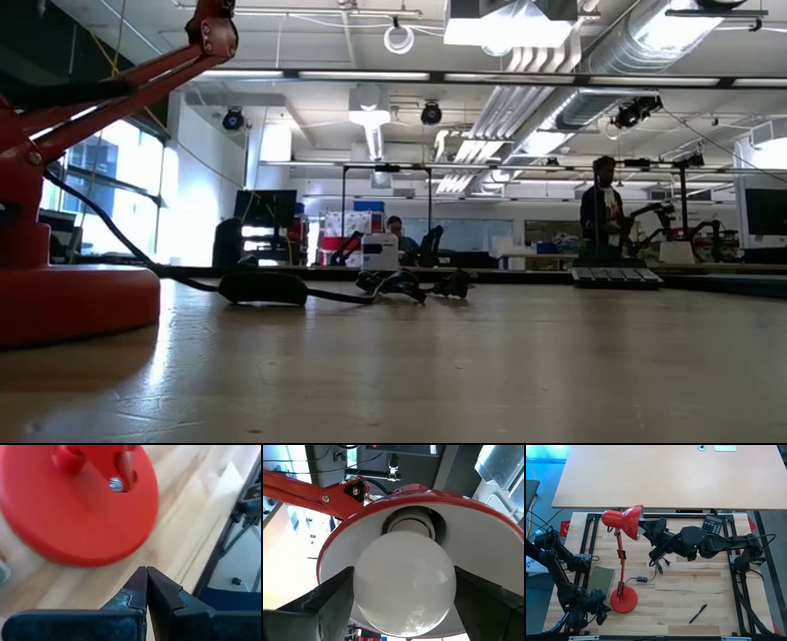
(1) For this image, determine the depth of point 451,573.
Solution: About 9.0 cm.
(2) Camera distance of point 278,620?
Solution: About 4.0 cm.
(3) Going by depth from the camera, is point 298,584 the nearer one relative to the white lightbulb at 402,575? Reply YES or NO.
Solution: NO.
